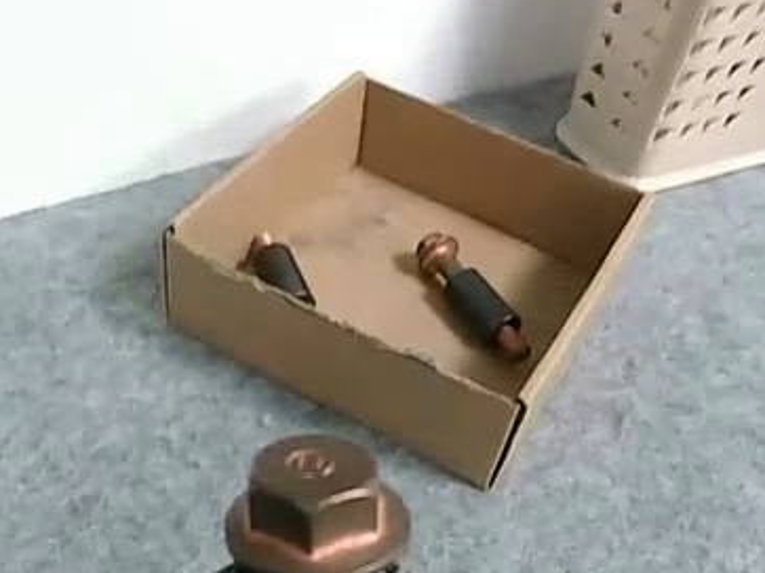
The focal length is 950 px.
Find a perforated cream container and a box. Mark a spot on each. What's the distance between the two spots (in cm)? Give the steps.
Perforated cream container: at (726, 38), depth ≈ 45.3 cm
Box: at (336, 357), depth ≈ 35.3 cm
Offset in the image plane ≈ 24.3 cm
Depth offset = 45.3 - 35.3 = 10.0 cm
Distance = √(offset in the image plane² + depth offset²) = √(24.3² + 10.0²) = 26.3 cm
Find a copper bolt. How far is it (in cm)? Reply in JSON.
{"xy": [317, 517], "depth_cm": 10.8}
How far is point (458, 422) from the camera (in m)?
0.343
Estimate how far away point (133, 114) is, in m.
0.431
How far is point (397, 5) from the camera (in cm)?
47.4
